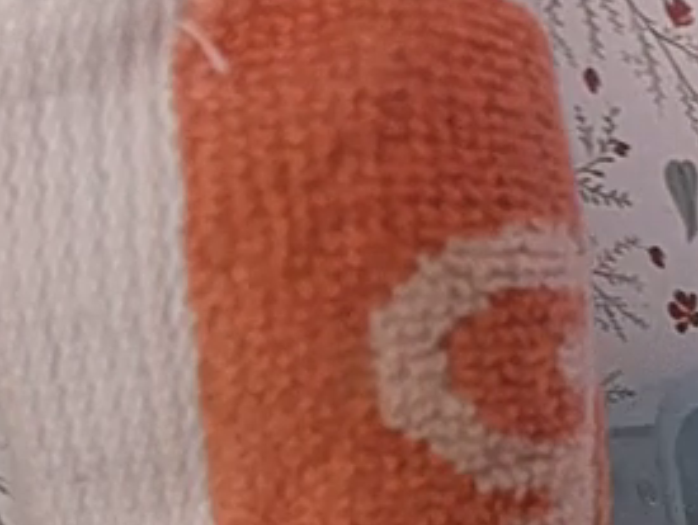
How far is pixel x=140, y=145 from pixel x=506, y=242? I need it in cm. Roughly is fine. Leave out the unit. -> 3
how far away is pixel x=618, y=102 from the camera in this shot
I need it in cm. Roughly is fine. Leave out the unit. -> 31
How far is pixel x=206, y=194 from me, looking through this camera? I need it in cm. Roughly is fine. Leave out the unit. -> 6
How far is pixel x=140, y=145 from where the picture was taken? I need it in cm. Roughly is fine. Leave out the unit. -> 6
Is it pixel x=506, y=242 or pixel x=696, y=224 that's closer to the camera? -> pixel x=506, y=242
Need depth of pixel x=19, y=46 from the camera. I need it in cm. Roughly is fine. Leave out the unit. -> 5
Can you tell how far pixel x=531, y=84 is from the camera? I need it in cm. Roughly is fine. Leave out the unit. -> 6
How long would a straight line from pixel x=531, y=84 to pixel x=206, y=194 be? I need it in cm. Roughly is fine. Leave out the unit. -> 3
